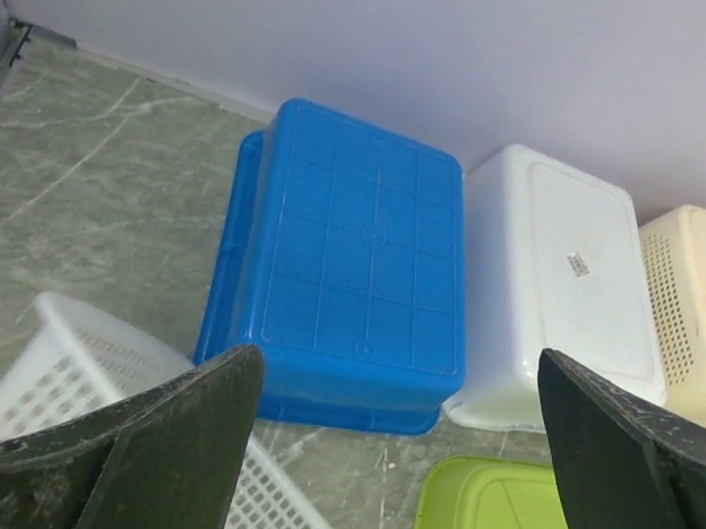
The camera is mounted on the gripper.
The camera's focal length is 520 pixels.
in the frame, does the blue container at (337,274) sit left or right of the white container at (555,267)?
Left
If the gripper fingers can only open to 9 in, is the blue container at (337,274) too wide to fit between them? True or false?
True
